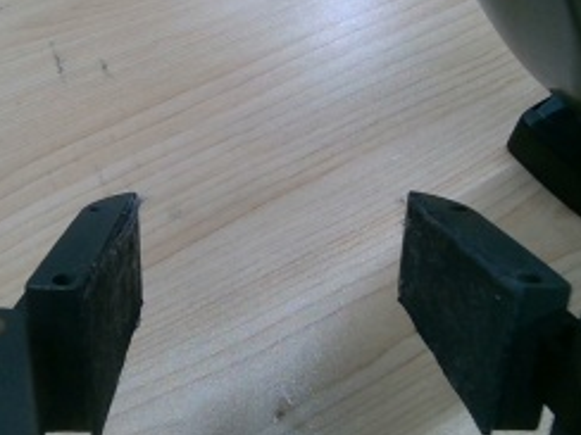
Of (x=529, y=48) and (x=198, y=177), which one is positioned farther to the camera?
(x=198, y=177)

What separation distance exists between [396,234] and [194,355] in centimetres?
7.9

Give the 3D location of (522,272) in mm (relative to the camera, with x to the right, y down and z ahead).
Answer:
(33, 8, 80)

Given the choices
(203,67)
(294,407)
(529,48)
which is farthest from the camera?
(203,67)

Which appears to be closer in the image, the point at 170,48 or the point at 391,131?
the point at 391,131

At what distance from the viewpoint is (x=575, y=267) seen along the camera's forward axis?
6.88 inches

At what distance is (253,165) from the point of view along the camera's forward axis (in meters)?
0.203

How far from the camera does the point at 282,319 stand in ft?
0.546

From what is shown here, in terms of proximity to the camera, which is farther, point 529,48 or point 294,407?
point 294,407

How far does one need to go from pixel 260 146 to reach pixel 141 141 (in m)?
0.051

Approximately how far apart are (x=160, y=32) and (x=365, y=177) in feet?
0.448

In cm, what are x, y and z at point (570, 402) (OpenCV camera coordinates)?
(3.6, 2.4, 7.3)

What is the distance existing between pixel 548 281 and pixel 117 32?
245 mm

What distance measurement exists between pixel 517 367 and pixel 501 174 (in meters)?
0.130

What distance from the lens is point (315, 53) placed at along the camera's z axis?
240mm

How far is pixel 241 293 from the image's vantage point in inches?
6.77

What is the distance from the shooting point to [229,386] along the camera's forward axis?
0.155 meters

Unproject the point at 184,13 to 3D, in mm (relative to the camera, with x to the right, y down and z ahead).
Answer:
(-56, -108, 265)

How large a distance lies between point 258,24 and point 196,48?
0.034 metres

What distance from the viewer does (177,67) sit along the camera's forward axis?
0.239 meters

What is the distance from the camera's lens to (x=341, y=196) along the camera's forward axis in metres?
0.193

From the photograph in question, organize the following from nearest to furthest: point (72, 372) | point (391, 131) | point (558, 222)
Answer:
point (72, 372) → point (558, 222) → point (391, 131)

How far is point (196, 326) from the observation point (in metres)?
0.165
